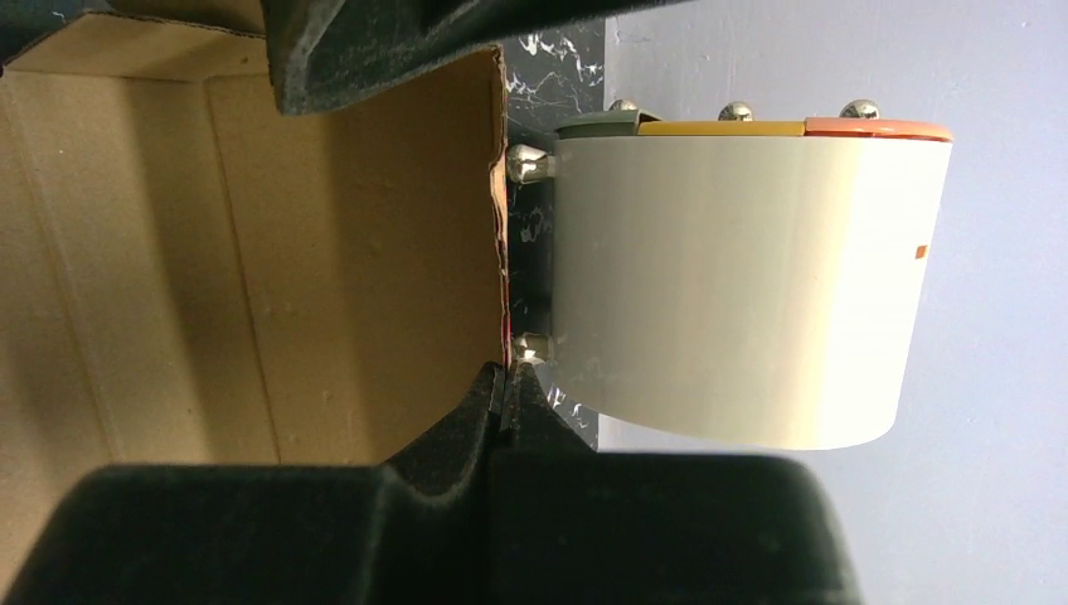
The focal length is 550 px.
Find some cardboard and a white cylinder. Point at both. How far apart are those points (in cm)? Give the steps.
Cardboard: at (253, 303), depth ~ 18.4 cm
White cylinder: at (739, 246), depth ~ 27.3 cm
Difference across the image ~ 20.0 cm
Depth difference = 27.3 - 18.4 = 8.9 cm
Distance = sqrt(difference across the image**2 + depth difference**2) = sqrt(20.0**2 + 8.9**2) = 21.9 cm
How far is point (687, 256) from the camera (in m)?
0.286
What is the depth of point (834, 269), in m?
0.269
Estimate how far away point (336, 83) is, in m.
0.095
